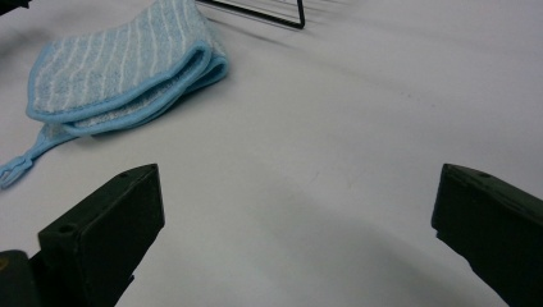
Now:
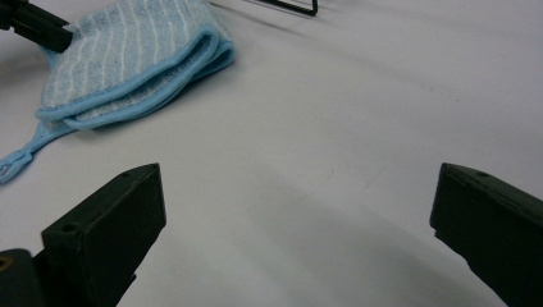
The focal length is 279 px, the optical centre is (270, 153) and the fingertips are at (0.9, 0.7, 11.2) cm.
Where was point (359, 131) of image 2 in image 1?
[344, 136]
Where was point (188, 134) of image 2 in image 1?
[182, 142]
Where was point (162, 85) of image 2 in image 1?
[156, 96]
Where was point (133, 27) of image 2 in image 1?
[135, 40]
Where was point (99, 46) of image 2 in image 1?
[102, 57]
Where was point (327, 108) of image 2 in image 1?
[314, 115]
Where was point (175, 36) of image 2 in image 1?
[173, 50]
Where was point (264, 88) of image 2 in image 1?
[255, 99]
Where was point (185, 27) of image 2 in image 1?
[183, 42]
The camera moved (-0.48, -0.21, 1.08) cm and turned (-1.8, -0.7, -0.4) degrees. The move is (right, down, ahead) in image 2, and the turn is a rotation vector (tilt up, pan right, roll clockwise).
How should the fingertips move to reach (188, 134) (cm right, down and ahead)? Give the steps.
Match in image 1: (182, 142)
Lens distortion: small
Corrected for the turn = (182, 142) rotated by (1.8, 0.7, 0.4) degrees = (186, 133)
Parallax in x = 186 - 188 = -2 px, too small to triangulate
Estimated depth ≈ 18.6 cm
Right of the camera = (x - centre x) * depth / focal length = (188 - 270) * 18.6 / 279 = -5.5 cm
Down from the camera = (y - centre y) * depth / focal length = (134 - 153) * 18.6 / 279 = -1.3 cm
From the fingertips = (right, down, depth) - fingertips = (-5.5, -1.3, 18.6) - (0.9, 0.7, 11.2) = (-6.4, -2.0, 7.4) cm
Would the fingertips close on that exact spot? no
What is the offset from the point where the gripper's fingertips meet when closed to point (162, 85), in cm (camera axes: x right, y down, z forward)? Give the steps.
Match in image 1: (156, 96)
Lens distortion: small
Corrected for the turn = (156, 96) rotated by (1.8, 0.7, 0.4) degrees = (160, 86)
Parallax in x = 160 - 162 = -2 px, too small to triangulate
Estimated depth ≈ 19.9 cm
Right of the camera = (x - centre x) * depth / focal length = (162 - 270) * 19.9 / 279 = -7.7 cm
Down from the camera = (y - centre y) * depth / focal length = (85 - 153) * 19.9 / 279 = -4.9 cm
From the fingertips = (right, down, depth) - fingertips = (-7.7, -4.9, 19.9) - (0.9, 0.7, 11.2) = (-8.6, -5.6, 8.7) cm
Would the fingertips close on that exact spot? no
